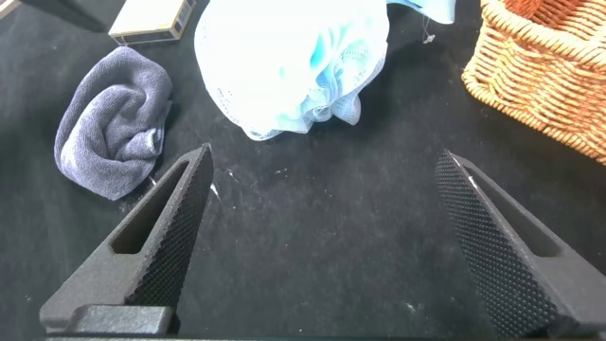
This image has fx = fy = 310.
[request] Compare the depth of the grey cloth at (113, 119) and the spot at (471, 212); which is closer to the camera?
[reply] The spot at (471, 212).
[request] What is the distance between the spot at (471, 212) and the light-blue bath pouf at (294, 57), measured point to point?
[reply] 13.3 centimetres.
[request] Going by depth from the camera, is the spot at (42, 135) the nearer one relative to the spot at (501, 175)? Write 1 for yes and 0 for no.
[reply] 0
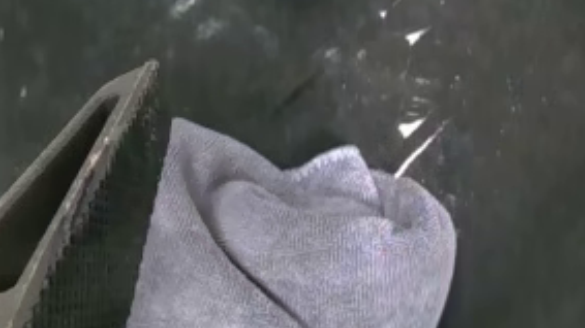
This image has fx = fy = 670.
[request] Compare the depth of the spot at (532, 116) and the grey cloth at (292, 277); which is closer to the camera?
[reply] The grey cloth at (292, 277).
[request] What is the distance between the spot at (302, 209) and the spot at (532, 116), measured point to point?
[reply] 14.1 centimetres.
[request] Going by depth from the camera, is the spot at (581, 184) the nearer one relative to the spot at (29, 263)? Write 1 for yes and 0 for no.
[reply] 0
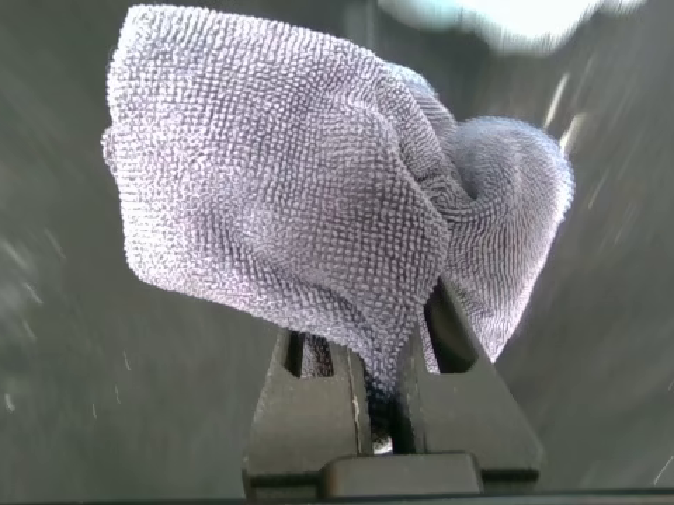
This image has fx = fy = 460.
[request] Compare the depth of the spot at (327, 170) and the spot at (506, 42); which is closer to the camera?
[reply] The spot at (327, 170).
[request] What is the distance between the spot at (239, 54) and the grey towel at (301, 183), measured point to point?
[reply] 2.4 centimetres.
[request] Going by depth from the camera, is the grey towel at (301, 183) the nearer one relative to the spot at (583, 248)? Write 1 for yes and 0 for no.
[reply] 1
